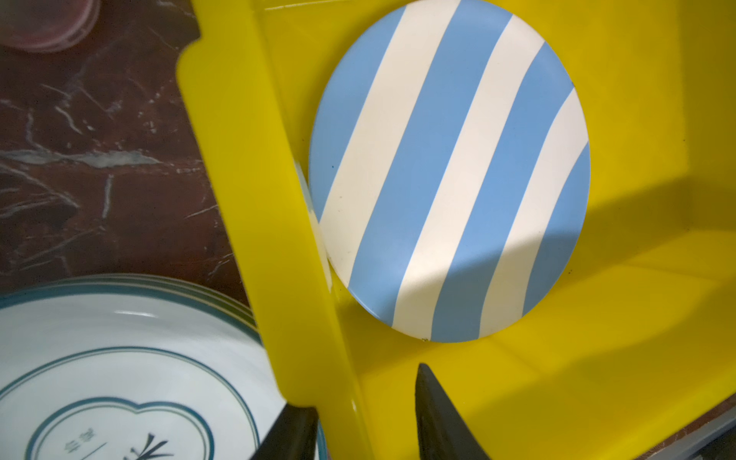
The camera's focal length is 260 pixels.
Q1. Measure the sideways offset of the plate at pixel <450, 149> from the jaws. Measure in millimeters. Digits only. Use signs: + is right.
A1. +56

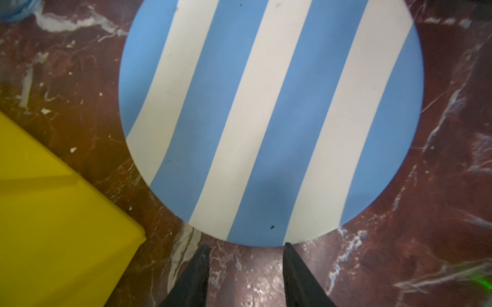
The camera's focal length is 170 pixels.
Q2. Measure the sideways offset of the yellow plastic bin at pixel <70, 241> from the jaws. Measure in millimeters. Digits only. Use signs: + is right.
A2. -91

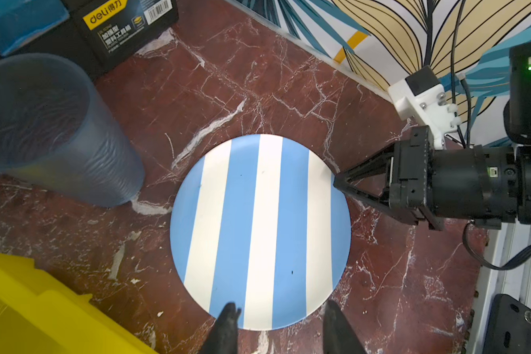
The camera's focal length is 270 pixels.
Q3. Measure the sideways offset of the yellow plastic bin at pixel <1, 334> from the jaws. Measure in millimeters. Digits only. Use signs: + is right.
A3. -247

